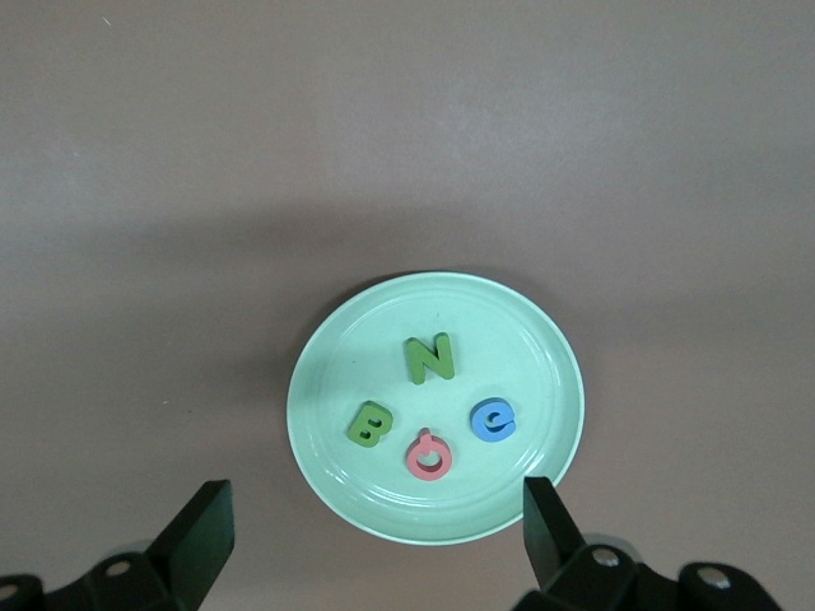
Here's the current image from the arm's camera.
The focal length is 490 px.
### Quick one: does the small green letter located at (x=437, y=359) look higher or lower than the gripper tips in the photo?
higher

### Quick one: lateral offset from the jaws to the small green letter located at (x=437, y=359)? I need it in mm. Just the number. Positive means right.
+31

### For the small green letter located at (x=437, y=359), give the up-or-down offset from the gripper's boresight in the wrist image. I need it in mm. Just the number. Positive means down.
-5

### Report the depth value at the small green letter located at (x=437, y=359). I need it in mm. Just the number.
334

